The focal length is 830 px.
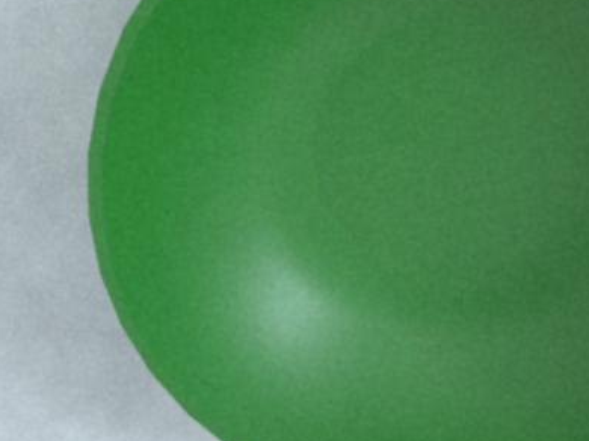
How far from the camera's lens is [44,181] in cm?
23.0

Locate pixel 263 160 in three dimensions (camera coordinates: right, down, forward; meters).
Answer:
(-0.008, -0.016, 0.216)

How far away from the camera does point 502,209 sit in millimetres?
222

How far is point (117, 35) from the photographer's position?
21.0cm

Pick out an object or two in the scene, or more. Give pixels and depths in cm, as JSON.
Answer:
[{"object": "bowl", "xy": [452, 166], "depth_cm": 21.7}]

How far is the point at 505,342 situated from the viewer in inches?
9.06

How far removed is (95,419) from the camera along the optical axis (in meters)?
0.27

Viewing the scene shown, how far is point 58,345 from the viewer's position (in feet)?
0.83

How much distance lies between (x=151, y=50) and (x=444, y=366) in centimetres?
12.0

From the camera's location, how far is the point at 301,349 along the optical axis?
22.5 cm

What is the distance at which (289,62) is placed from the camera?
20.4 centimetres

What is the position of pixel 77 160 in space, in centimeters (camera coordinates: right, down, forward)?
(-5.9, -1.6, 22.6)
